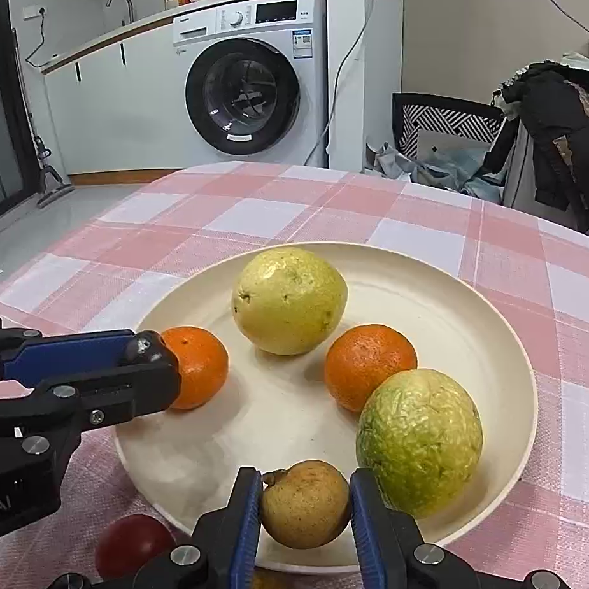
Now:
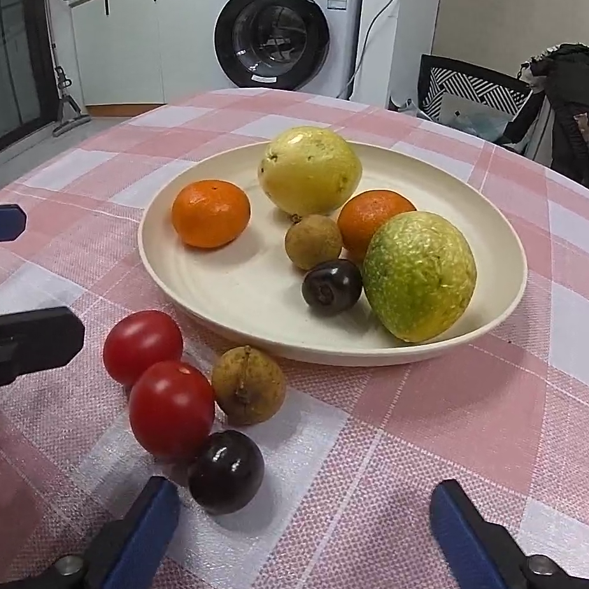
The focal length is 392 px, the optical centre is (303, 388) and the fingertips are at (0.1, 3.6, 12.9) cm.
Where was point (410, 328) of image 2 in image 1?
[411, 513]
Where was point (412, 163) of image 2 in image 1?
[401, 260]
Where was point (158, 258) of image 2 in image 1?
[131, 446]
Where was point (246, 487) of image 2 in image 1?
out of view
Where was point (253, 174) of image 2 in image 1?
[229, 304]
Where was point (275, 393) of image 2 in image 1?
out of view
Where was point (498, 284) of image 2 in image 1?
[508, 419]
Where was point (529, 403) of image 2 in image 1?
[541, 550]
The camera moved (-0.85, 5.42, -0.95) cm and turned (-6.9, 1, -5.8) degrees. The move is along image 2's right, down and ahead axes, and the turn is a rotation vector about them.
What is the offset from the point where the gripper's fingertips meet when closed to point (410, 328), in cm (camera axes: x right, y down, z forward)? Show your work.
Match in image 1: (411, 513)
Lens distortion: small
Without the rotation = (411, 513) rotated by (6.9, -1, 5.8) degrees = (390, 472)
Parallax in y = 472 - 328 = 144 px
Pixels from centre = 472 - 388 = 84 px
Depth = (focal length × move down - pixels from centre × move ahead) / parallax = (392 × 5.42 - 84 × (-0.95)) / 144 = (2124.64 - (-79.8)) / 144 = 2204.44 / 144 = 15.3 cm
Right of the camera = (x - centre x) × depth / focal length = (410 - 303) × 15.3 / 392 = 4.2 cm
Down from the camera = (y - centre y) × depth / focal length = (328 - 388) × 15.3 / 392 = -2.3 cm
Offset = (right, down, depth) - fingertips = (4.2, -2.3, 15.3) - (0.1, 3.6, 12.9) = (4.1, -5.9, 2.4) cm
Between the fingers? no
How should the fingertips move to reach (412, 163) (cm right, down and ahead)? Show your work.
Match in image 1: (401, 260)
Lens distortion: too large to triangulate
Estimated depth ≈ 22.7 cm
Right of the camera ≈ 7.4 cm
Down from the camera ≈ -15.3 cm
Offset = (right, down, depth) - fingertips = (7.4, -15.3, 22.7) - (0.1, 3.6, 12.9) = (7.3, -18.9, 9.8) cm
Between the fingers? no
